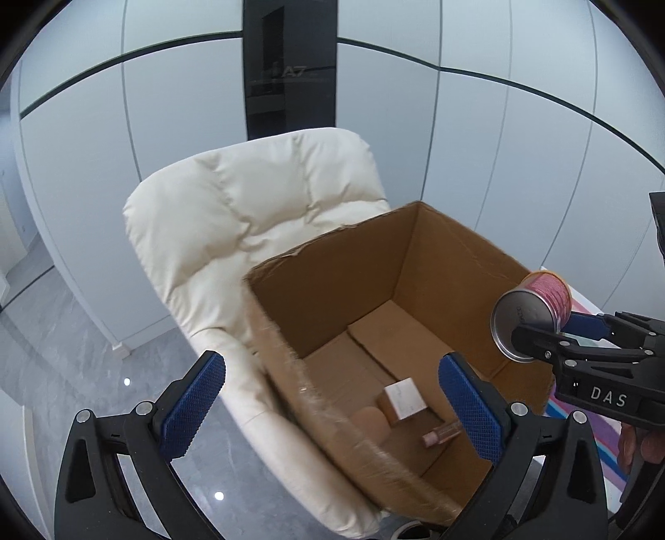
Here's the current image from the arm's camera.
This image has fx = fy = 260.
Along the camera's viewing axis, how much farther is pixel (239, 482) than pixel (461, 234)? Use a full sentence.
Measured from the camera, pixel (239, 482) sits behind pixel (461, 234) by 24.1 centimeters.
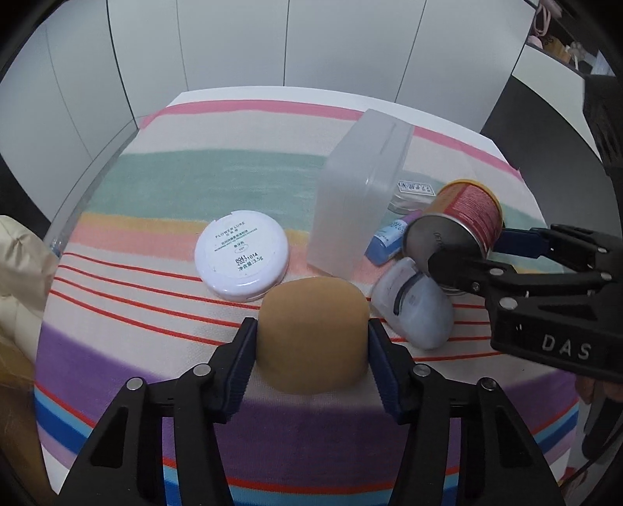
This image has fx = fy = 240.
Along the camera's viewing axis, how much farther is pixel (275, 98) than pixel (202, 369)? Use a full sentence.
Measured from the camera, pixel (275, 98) sits behind pixel (202, 369) by 18.9 centimeters.
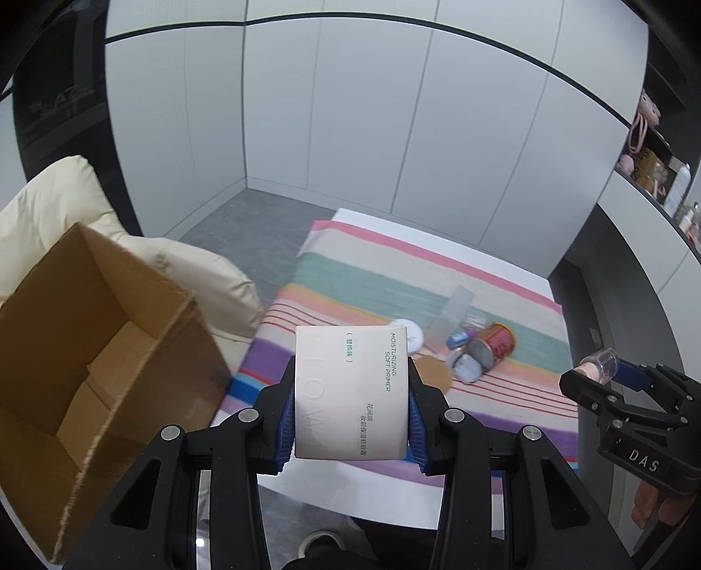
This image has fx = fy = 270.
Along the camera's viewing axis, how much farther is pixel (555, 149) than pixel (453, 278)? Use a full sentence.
Measured from the camera, pixel (555, 149) sits behind pixel (453, 278) by 23.7 centimeters.
